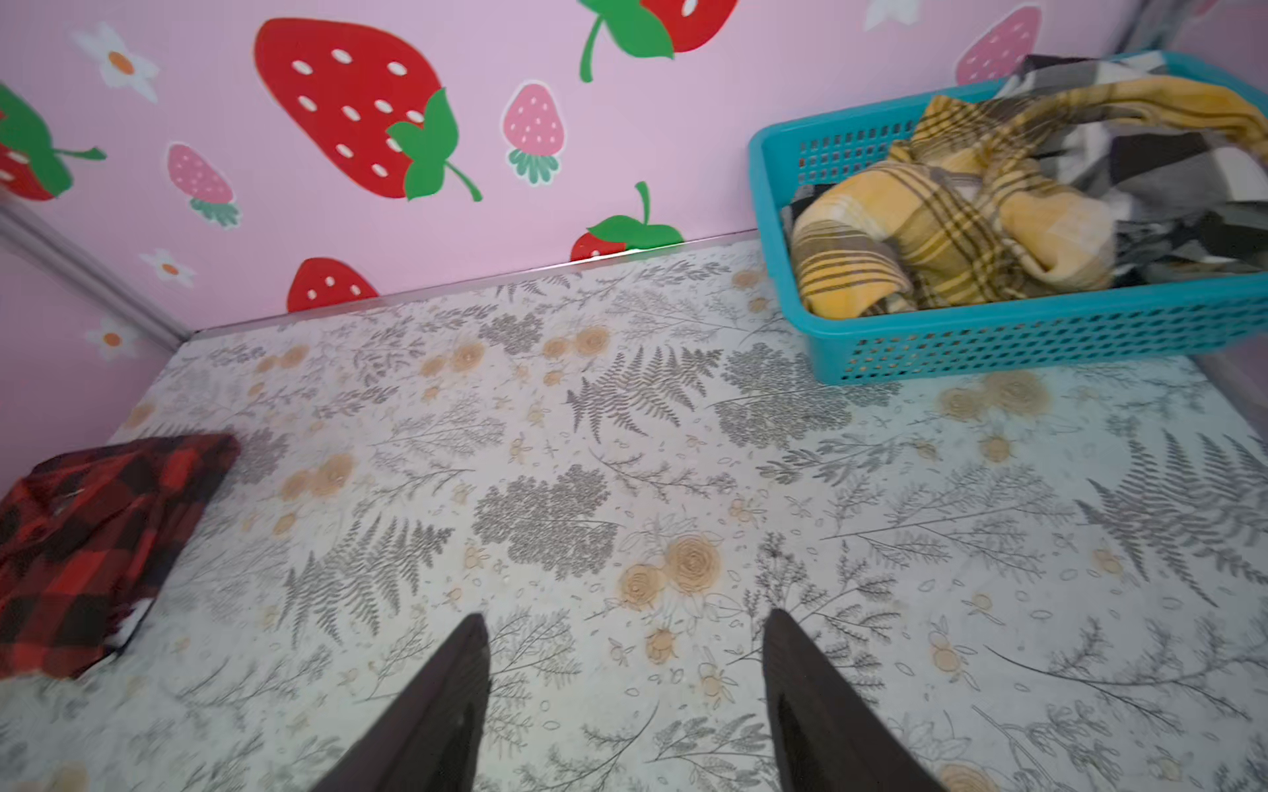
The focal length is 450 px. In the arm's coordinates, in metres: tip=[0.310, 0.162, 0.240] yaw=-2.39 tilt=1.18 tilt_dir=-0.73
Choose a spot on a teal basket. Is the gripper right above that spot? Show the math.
Teal basket: pixel (905, 358)
Going straight down, the gripper lands at: (705, 733)
Offset right in the image ≈ 0.178 m
Offset up in the image ≈ 0.203 m
Image right, in the arm's axes = (cos(yaw), sin(yaw)) = (cos(-2.39), sin(-2.39)) = (-0.731, -0.683)
Image up, in the arm's axes = (-sin(yaw), cos(yaw)) = (0.683, -0.731)
Move = offset right · image right + offset up · image up = 0.178 · (-0.731, -0.683) + 0.203 · (0.683, -0.731) = (0.009, -0.270) m
Goal = tip + move = (0.310, 0.162) + (0.009, -0.270) = (0.319, -0.108) m
Distance to move = √(0.009² + (-0.270)²) = 0.270 m
Lined up (within 0.02 m)? 0.270 ≥ 0.02, so no
